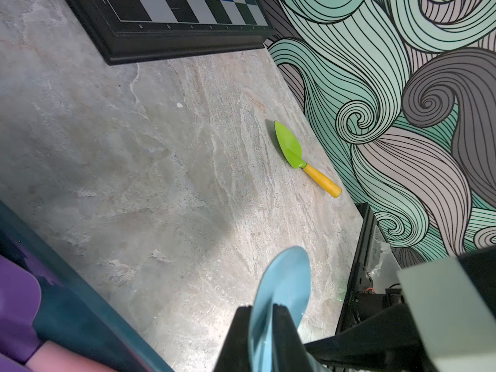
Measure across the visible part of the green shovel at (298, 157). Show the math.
Actual size ≈ 19.4 cm
Opposite edges: (275, 131), (334, 197)
Size in pixels = √((334 - 275)² + (197 - 131)²) = 89 px
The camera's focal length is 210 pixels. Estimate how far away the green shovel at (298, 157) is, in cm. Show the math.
Distance = focal length × actual size / size in pixels = 210 × 19.4 / 89 = 45.8 cm
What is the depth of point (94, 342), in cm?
17.3
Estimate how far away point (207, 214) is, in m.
0.28
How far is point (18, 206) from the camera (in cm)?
17.0
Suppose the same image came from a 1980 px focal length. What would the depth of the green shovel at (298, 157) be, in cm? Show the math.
Distance = focal length × actual size / size in pixels = 1980 × 19.4 / 89 = 431.6 cm
